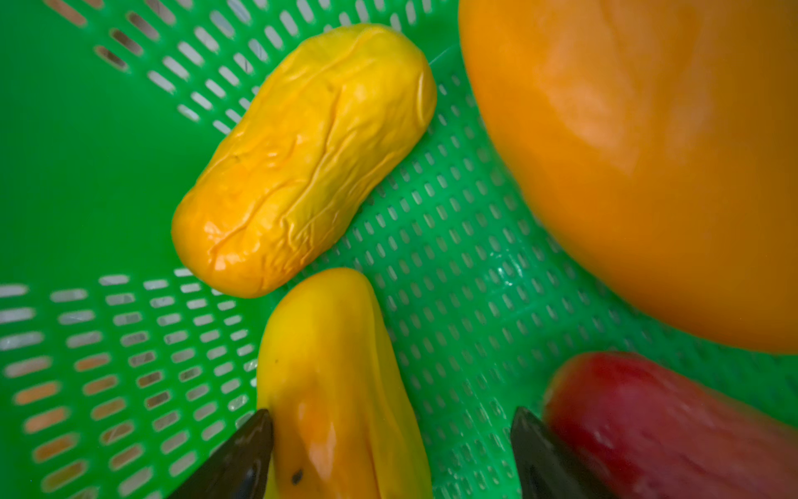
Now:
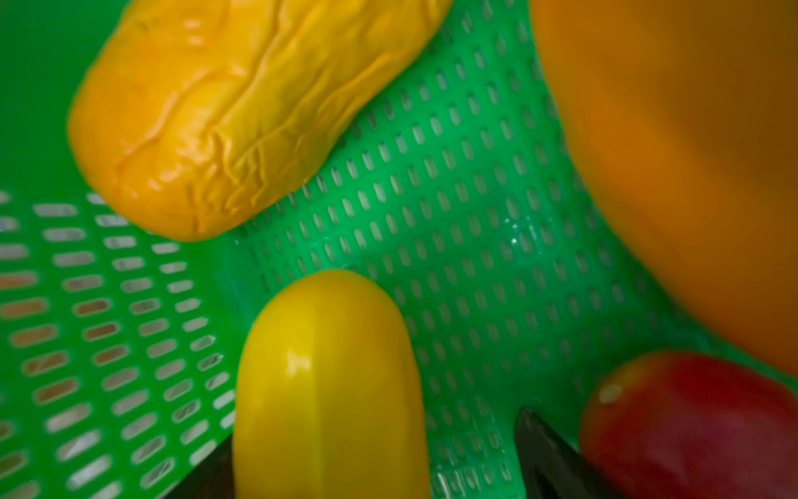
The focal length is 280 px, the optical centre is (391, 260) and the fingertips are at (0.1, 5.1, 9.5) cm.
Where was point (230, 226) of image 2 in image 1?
[284, 281]
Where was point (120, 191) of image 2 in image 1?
[214, 266]
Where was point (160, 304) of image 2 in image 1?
[226, 351]
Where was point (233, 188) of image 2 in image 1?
[292, 253]
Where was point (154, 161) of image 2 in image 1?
[239, 242]
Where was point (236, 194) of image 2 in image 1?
[293, 257]
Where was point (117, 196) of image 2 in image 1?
[211, 270]
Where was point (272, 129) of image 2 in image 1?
[320, 211]
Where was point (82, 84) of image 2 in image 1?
[188, 196]
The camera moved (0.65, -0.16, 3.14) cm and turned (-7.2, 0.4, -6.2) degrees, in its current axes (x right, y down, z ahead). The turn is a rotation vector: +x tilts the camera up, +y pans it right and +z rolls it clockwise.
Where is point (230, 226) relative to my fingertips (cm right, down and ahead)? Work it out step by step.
In image 1: (284, 281)
Lens distortion: small
Without the rotation = (284, 281) rotated by (7.2, -0.4, 6.2) degrees = (282, 234)
Parallax in x = 282 − 230 = 52 px
Pixels from centre = 282 − 391 = -109 px
Depth = (focal length × move right − pixels from centre × move ahead) ÷ parallax = (280 × 0.65 − (-109) × 3.14) ÷ 52 = (182 − (-342.26)) ÷ 52 = 524.26 ÷ 52 = 10.1 cm
Right of the camera = (x − centre x) × depth ÷ focal length = (230 − 391) × 10.1 ÷ 280 = -5.8 cm
Down from the camera = (y − centre y) × depth ÷ focal length = (226 − 260) × 10.1 ÷ 280 = -1.2 cm
From the fingertips = (right, down, depth) − fingertips = (-5.8, -1.2, 10.1) − (0.1, 5.1, 9.5) = (-5.9, -6.3, 0.6) cm
If I closed now, would that point be between the fingertips? no
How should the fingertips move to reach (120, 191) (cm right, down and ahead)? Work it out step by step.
In image 1: (214, 266)
Lens distortion: small
Without the rotation = (214, 266) rotated by (7.2, -0.4, 6.2) degrees = (212, 211)
Parallax in x = 212 − 120 = 92 px
Pixels from centre = 212 − 391 = -179 px
Depth = (focal length × move right − pixels from centre × move ahead) ÷ parallax = (280 × 0.65 − (-179) × 3.14) ÷ 92 = (182 − (-562.06)) ÷ 92 = 744.06 ÷ 92 = 8.1 cm
Right of the camera = (x − centre x) × depth ÷ focal length = (120 − 391) × 8.1 ÷ 280 = -7.8 cm
Down from the camera = (y − centre y) × depth ÷ focal length = (191 − 260) × 8.1 ÷ 280 = -2.0 cm
From the fingertips = (right, down, depth) − fingertips = (-7.8, -2.0, 8.1) − (0.1, 5.1, 9.5) = (-7.9, -7.1, -1.4) cm
If I closed now, would that point be between the fingertips? no
